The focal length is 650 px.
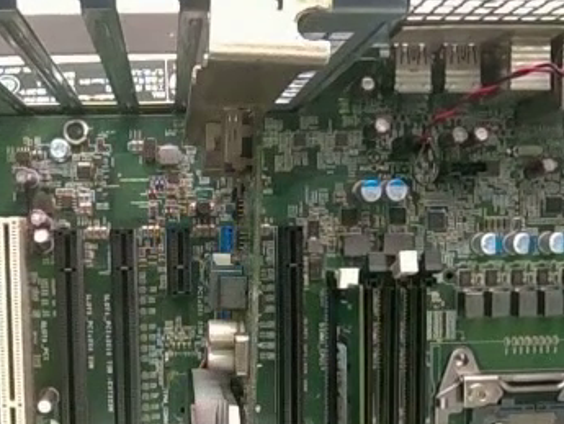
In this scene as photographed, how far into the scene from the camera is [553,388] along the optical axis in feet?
0.848

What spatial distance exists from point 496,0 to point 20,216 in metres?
0.171

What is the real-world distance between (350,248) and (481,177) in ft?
0.190

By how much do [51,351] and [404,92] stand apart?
158 mm

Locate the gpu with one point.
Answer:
[221, 367]

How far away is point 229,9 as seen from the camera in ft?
0.408

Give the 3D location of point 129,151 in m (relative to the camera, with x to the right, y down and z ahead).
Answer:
(-0.057, -0.023, 0.238)

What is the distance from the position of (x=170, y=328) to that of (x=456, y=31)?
5.58 inches

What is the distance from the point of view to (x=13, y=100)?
0.213 metres

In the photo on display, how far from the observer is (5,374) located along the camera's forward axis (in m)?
0.214

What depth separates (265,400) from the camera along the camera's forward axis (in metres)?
0.240

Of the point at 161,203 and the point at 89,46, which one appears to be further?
the point at 161,203

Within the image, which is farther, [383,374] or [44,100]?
[383,374]

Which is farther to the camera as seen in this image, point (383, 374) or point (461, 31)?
point (383, 374)

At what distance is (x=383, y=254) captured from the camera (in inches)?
9.24

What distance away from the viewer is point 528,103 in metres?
0.248

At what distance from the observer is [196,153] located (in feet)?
0.792

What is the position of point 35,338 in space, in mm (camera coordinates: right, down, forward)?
(-91, 46, 226)
